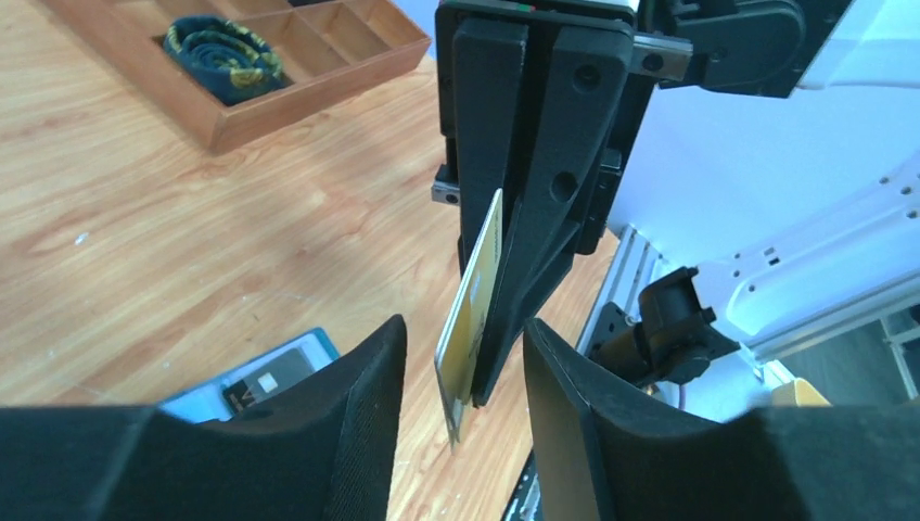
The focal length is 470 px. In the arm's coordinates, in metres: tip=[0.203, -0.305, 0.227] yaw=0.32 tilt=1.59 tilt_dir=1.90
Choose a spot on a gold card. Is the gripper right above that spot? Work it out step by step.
Gold card: pixel (461, 335)
Where the gripper would land: (466, 323)
Gap right in the image ≈ -0.007 m
Gap up in the image ≈ -0.014 m
Image right, in the arm's axes = (cos(yaw), sin(yaw)) = (cos(0.32), sin(0.32)) = (0.949, 0.315)
Image up, in the arm's axes = (-sin(yaw), cos(yaw)) = (-0.315, 0.949)
Move = gap right × image right + gap up × image up = -0.007 × (0.949, 0.315) + (-0.014) × (-0.315, 0.949) = (-0.002, -0.015) m
New position = tip + move = (0.203, -0.305) + (-0.002, -0.015) = (0.201, -0.320) m
Length of the move = √((-0.002)² + (-0.015)²) = 0.015 m
Lined up (within 0.02 m)? 0.015 < 0.02, so yes
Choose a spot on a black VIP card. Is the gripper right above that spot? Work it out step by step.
Black VIP card: pixel (279, 375)
Where the gripper would land: (466, 323)
Gap right in the image ≈ -0.029 m
Gap up in the image ≈ 0.062 m, after correcting for the viewing angle (in raw pixels, the point is below the landing spot)
Image right, in the arm's axes = (cos(yaw), sin(yaw)) = (cos(0.32), sin(0.32)) = (0.949, 0.315)
Image up, in the arm's axes = (-sin(yaw), cos(yaw)) = (-0.315, 0.949)
Move = gap right × image right + gap up × image up = -0.029 × (0.949, 0.315) + 0.062 × (-0.315, 0.949) = (-0.047, 0.050) m
New position = tip + move = (0.203, -0.305) + (-0.047, 0.050) = (0.156, -0.255) m
Length of the move = √((-0.047)² + 0.050²) = 0.069 m
Lined up (within 0.02 m)? 0.069 ≥ 0.02, so no
